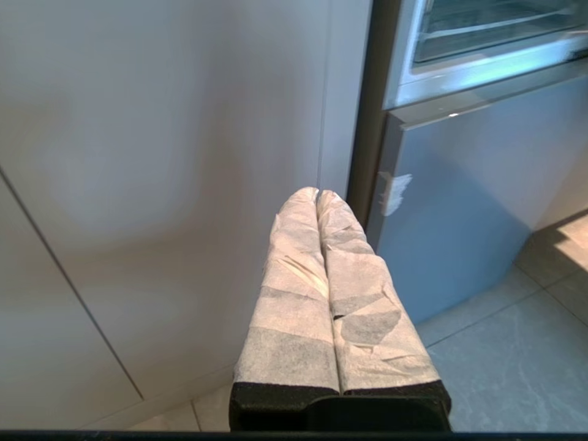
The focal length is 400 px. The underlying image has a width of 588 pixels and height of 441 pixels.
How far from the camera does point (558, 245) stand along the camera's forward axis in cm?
154.7

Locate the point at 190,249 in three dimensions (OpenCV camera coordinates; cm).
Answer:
(-18.2, 5.1, 69.4)

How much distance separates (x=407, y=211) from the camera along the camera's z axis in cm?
79.6

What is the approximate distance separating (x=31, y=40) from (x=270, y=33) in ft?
0.89

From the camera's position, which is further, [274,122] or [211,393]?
[211,393]

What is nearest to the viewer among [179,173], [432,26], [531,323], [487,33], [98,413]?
[179,173]

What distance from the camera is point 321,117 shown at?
0.65m

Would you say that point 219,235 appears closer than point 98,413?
Yes

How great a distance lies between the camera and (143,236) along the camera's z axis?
0.62m

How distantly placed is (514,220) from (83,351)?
3.543 ft

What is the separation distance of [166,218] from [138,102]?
198 millimetres

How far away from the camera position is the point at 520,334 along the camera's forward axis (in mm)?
1282

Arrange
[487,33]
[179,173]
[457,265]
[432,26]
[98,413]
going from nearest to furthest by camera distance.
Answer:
[179,173]
[432,26]
[487,33]
[98,413]
[457,265]

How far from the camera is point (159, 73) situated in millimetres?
476

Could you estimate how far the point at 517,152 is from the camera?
2.811 feet

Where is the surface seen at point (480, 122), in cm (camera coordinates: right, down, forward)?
(33.2, -17.6, 72.4)

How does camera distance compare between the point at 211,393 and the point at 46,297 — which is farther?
the point at 211,393

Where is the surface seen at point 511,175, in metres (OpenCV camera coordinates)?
(0.491, -0.102, 0.915)

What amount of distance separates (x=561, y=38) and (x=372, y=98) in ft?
1.48

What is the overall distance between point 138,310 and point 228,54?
1.608 ft

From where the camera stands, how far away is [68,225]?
54.4 centimetres

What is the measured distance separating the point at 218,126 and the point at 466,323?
109.7 centimetres

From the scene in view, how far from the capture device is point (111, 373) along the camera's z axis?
824 mm
